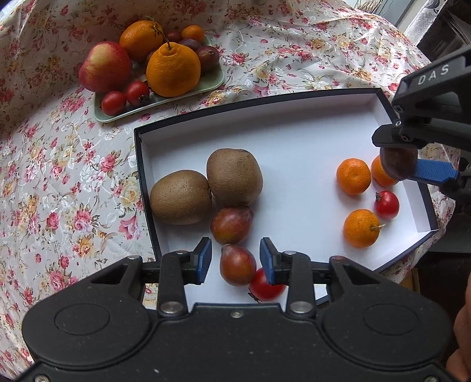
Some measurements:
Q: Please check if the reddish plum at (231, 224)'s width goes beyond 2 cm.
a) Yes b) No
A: a
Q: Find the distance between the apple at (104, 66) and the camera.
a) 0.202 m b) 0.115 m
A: a
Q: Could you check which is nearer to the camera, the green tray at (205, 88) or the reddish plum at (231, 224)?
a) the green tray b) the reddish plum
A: b
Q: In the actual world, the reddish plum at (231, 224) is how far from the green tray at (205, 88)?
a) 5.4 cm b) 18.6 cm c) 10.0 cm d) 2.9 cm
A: b
